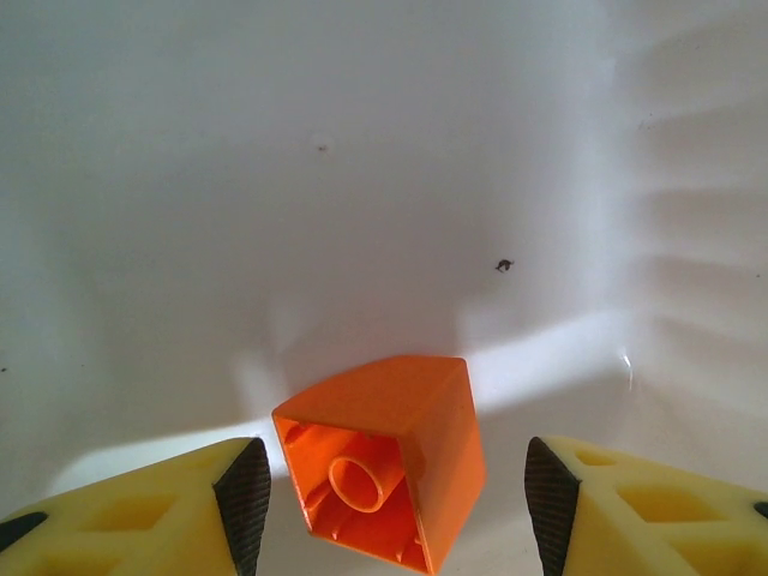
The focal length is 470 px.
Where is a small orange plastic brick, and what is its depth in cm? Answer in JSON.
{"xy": [379, 441], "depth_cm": 8.9}
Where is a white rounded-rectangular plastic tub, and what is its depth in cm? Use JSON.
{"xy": [262, 197], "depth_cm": 9.4}
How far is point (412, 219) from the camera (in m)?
0.101
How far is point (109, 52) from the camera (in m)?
0.083
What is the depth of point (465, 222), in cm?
10.4
